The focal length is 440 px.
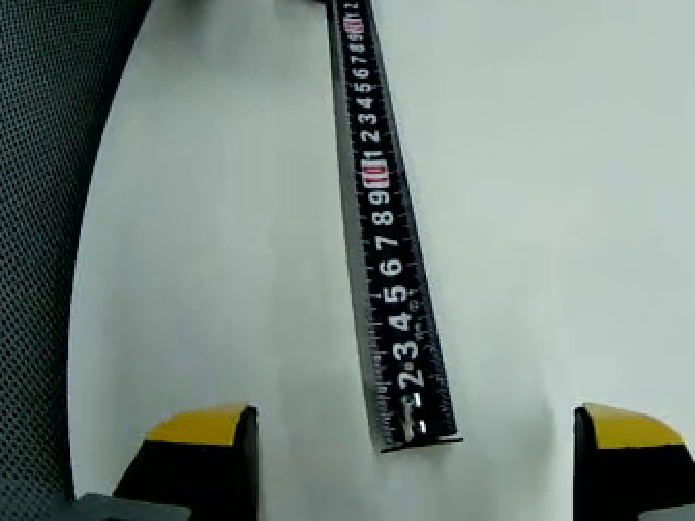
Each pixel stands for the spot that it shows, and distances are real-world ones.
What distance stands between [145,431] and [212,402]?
0.109 feet

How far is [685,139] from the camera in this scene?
0.166 meters

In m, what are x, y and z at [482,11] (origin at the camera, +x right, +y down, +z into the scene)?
(0.076, -0.142, 0.214)

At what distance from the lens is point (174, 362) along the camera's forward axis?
16.2 centimetres

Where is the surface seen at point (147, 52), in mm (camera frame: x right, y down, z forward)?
(-134, -128, 241)

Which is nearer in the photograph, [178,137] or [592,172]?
[592,172]

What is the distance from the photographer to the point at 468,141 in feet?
0.594

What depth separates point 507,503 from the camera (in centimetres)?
12.7

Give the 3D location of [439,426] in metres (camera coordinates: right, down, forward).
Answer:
(0.027, 0.053, 0.129)

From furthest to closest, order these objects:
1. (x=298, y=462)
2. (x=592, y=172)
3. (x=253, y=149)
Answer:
(x=253, y=149)
(x=592, y=172)
(x=298, y=462)

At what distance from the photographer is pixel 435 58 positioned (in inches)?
7.99

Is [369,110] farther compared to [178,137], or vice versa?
[178,137]

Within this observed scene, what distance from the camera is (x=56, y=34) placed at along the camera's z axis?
0.213m

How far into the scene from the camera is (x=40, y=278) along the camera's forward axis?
0.188m

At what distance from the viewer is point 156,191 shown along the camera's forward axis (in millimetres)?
195

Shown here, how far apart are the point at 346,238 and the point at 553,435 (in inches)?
4.20

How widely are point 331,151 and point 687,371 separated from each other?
0.578ft

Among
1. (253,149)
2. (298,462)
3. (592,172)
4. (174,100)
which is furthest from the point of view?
(174,100)

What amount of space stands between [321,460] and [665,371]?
0.131 m

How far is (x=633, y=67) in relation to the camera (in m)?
0.186

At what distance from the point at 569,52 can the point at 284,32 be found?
0.531 feet

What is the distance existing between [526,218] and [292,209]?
0.095 m

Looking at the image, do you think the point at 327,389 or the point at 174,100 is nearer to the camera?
the point at 327,389
